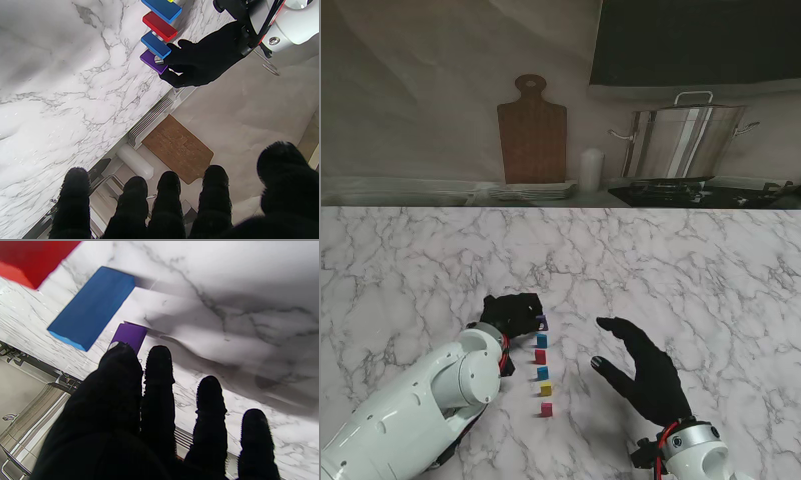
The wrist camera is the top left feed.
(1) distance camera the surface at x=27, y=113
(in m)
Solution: 0.190 m.
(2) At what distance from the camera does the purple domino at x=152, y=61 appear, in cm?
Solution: It's about 29.6 cm away.
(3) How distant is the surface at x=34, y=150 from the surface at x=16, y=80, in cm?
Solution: approx 13.6 cm
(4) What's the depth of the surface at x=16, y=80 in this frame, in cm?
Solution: Maybe 15.1 cm.
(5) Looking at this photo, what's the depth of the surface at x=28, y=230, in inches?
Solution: 20.6 in or so.
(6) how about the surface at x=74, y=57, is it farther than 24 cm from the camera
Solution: No.
